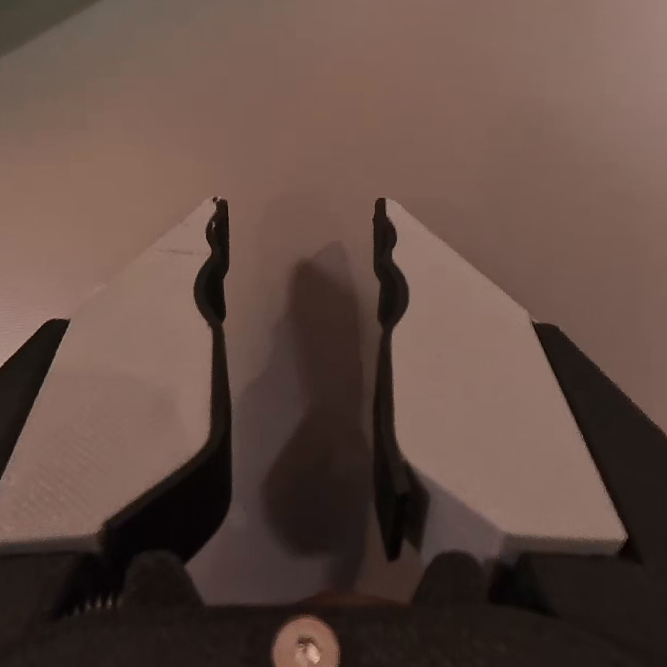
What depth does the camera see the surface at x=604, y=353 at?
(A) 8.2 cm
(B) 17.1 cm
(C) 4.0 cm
B
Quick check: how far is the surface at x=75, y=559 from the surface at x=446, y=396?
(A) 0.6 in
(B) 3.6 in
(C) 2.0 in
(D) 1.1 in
C
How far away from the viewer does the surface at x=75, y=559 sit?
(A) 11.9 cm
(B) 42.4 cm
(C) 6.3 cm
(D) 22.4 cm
C
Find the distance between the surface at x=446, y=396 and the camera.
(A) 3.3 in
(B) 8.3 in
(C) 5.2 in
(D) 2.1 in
A
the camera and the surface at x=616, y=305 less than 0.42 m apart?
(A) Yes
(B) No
A
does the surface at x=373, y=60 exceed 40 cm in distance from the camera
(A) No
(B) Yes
A
